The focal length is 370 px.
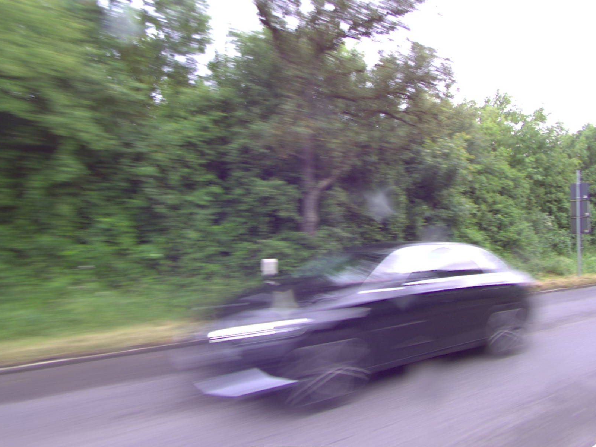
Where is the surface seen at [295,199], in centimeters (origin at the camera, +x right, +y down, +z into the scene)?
(-7, -68, 1085)

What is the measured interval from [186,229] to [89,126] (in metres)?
3.03

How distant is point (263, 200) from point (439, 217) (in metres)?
7.40

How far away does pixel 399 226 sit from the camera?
43.9 ft

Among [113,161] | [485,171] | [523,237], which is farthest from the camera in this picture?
[485,171]

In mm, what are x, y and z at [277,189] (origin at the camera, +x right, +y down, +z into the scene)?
(-551, -876, 9807)

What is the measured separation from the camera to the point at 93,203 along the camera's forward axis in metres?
8.66

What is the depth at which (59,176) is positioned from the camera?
7.12 m

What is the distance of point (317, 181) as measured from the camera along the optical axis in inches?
401

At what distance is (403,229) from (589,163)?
17.5 meters

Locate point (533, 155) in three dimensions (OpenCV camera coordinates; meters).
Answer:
(12.67, -3.53, 20.05)

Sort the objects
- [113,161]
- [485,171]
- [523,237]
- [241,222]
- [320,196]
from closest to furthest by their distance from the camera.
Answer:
[113,161] → [241,222] → [320,196] → [523,237] → [485,171]

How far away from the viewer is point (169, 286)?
8.23m

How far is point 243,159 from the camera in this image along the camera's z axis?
1060 cm

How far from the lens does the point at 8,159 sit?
757 centimetres

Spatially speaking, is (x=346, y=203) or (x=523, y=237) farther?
(x=523, y=237)

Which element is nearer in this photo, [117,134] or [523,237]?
[117,134]

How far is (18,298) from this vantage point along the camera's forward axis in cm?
683

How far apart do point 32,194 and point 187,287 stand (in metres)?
4.03

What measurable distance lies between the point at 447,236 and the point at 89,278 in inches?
499

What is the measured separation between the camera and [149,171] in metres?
8.58

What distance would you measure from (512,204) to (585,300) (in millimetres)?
10211

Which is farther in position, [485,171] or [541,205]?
[541,205]
